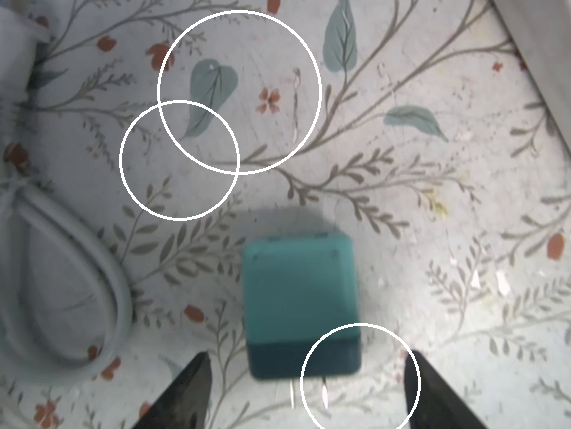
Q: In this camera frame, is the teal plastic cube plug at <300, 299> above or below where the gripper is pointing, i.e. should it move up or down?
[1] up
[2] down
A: 1
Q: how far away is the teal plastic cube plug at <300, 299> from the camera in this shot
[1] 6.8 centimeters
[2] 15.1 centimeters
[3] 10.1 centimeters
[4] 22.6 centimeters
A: 3
